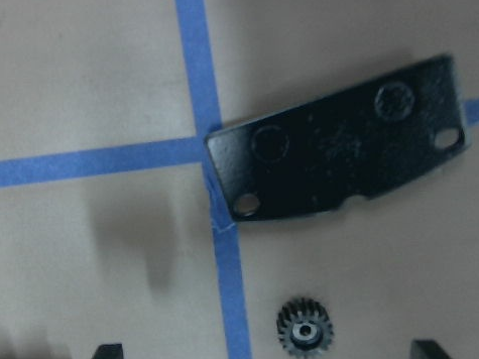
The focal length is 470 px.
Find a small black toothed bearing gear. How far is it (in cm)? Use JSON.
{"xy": [304, 326], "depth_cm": 18.6}
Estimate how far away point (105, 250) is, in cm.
18.5
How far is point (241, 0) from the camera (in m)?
0.16
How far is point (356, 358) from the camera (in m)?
0.20
